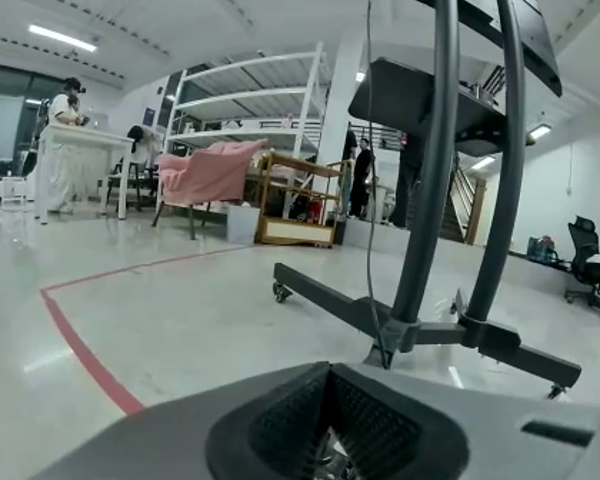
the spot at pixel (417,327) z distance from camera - 34.1 cm
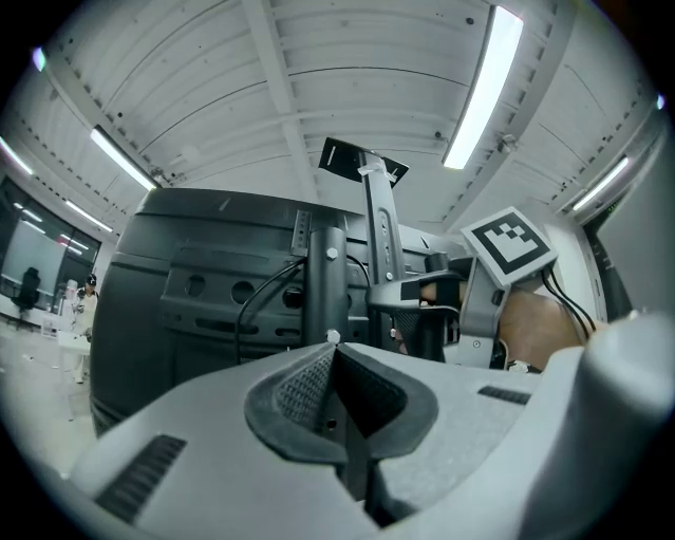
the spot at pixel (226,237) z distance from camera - 28.9 cm
